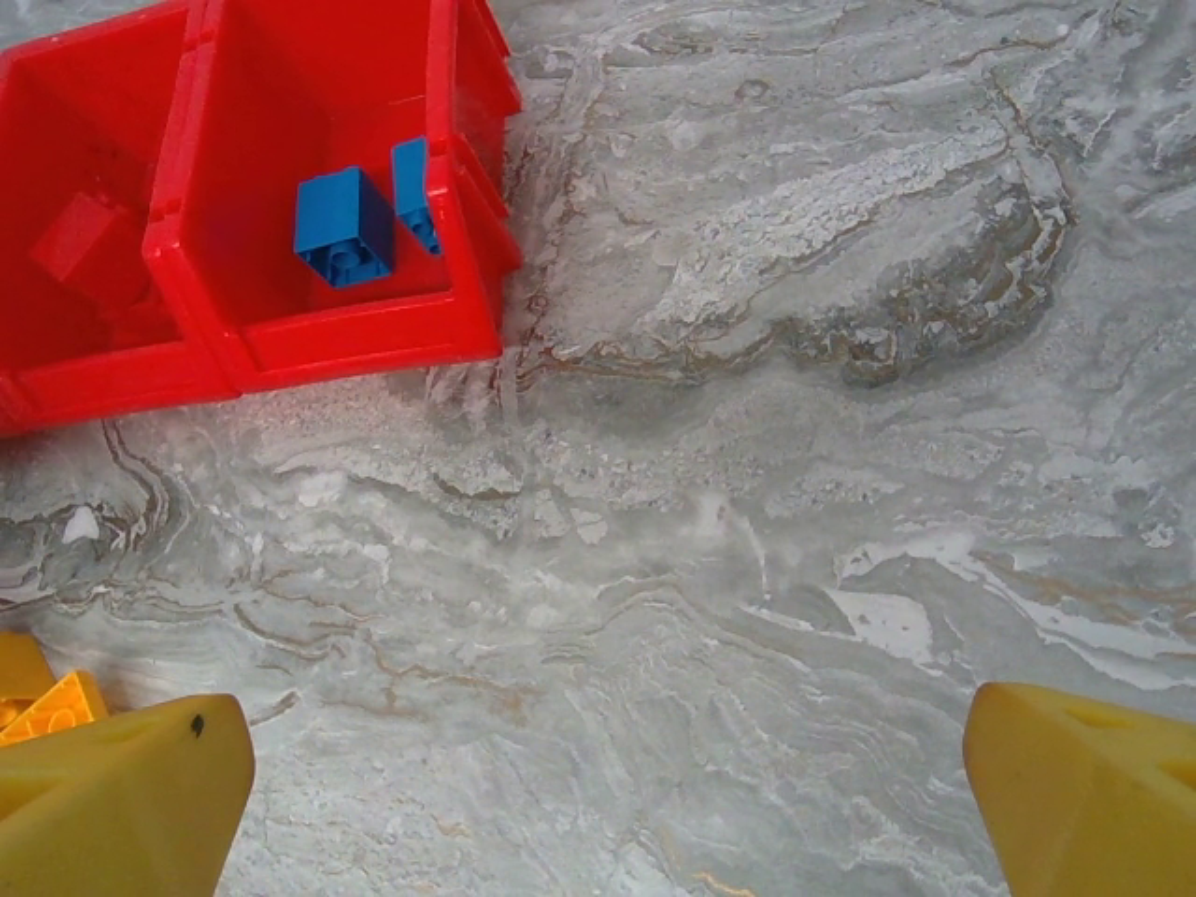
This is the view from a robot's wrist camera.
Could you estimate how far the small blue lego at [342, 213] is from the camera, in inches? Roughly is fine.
Approximately 13 in.
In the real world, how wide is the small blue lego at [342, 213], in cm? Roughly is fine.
Approximately 4 cm.
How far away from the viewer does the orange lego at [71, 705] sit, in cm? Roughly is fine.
Approximately 29 cm.
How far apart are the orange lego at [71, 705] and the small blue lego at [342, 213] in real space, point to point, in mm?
Approximately 232 mm.
